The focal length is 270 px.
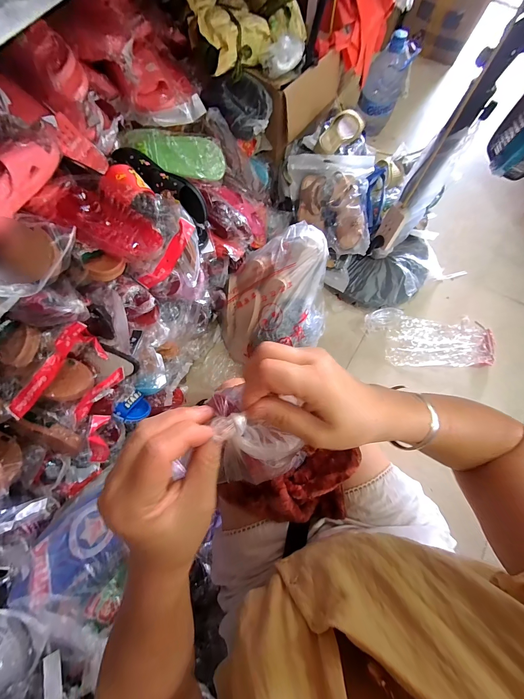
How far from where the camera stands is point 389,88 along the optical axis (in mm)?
1125

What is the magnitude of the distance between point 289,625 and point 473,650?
5.78 inches

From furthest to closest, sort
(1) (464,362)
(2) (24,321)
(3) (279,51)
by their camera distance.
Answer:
(1) (464,362)
(3) (279,51)
(2) (24,321)

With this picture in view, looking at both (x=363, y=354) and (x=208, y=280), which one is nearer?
(x=208, y=280)

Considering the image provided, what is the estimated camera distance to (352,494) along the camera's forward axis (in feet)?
1.481

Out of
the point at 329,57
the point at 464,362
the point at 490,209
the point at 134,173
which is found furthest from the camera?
the point at 490,209

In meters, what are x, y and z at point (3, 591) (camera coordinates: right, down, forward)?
(-0.481, 0.452, 0.510)

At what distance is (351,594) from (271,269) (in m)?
0.723

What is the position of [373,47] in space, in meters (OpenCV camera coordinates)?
(0.366, -0.987, 0.897)

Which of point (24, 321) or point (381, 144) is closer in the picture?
point (24, 321)

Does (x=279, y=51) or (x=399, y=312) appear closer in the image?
(x=279, y=51)

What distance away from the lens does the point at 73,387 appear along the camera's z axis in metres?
0.543

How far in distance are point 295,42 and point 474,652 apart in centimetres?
115.5

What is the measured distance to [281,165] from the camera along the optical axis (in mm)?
969

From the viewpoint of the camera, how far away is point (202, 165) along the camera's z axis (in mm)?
770

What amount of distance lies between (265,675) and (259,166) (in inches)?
42.38

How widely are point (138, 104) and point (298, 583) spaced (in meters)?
0.999

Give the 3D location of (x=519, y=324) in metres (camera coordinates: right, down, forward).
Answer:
(1.002, -0.098, 1.064)

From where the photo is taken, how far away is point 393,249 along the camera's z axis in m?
1.015

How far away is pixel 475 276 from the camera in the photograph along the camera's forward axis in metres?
1.137

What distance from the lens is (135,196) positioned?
0.537m

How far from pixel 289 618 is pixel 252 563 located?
18.1cm

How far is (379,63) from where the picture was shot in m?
1.060
